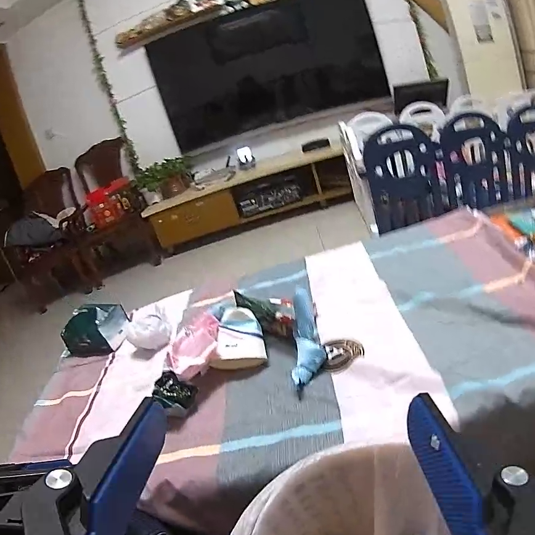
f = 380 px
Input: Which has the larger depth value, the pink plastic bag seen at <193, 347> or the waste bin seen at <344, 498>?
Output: The pink plastic bag is further away.
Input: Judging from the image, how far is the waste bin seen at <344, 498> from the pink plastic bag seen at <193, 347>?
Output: It comes to 11.7 in.
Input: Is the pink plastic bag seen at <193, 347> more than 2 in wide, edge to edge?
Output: Yes
